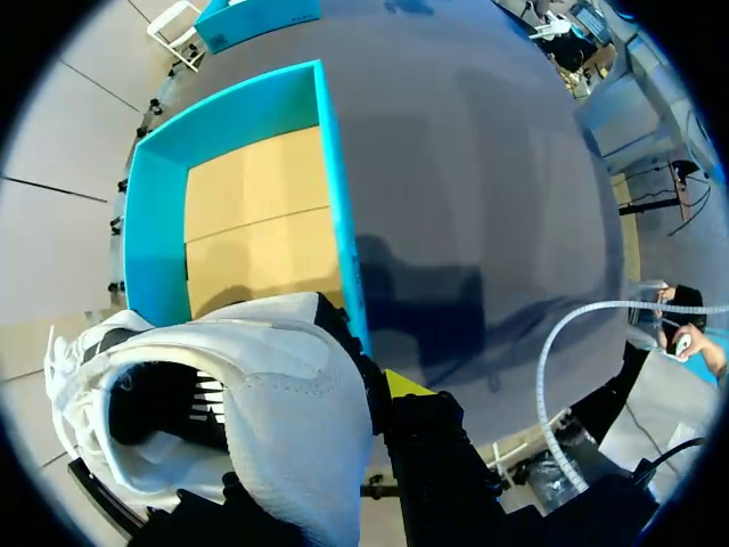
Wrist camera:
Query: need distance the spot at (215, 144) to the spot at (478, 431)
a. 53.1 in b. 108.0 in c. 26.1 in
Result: c
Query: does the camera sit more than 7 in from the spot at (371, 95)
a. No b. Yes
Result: b
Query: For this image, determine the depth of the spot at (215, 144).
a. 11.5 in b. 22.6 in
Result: a
